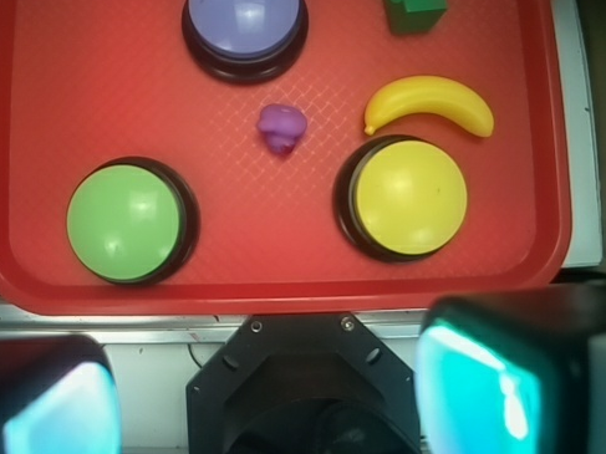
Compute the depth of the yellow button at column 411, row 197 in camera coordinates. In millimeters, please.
256 mm
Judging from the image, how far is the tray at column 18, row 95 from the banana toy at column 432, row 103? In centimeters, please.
28.6 cm
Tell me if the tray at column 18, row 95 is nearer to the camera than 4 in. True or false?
false
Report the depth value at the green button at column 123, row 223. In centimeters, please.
23.7 cm
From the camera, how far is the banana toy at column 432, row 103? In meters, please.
0.273 m
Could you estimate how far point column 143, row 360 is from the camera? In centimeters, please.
27.4 cm
